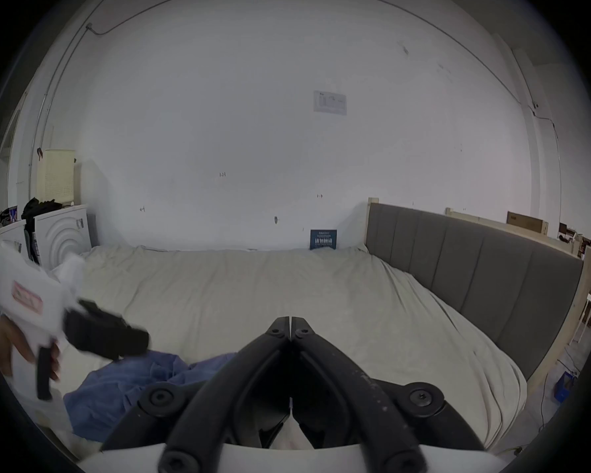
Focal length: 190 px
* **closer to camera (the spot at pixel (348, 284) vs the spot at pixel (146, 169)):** the spot at pixel (348, 284)
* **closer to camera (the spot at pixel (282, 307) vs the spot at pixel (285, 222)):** the spot at pixel (282, 307)
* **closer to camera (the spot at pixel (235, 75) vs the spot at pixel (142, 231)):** the spot at pixel (235, 75)
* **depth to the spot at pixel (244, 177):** 43 inches
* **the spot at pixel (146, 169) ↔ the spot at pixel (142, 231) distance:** 18 inches
